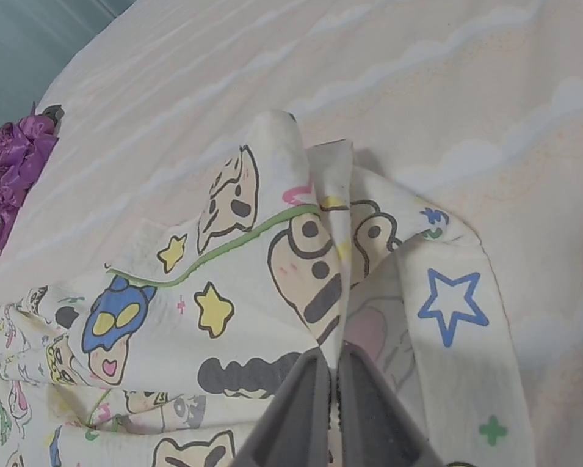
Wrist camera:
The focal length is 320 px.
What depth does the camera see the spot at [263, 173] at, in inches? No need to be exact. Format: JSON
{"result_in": 4}
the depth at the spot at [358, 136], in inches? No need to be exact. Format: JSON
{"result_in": 6}
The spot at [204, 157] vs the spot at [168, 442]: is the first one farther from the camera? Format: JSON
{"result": true}
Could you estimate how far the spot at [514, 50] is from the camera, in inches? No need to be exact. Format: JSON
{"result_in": 5}
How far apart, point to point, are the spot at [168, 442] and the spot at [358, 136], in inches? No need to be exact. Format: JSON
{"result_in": 6}
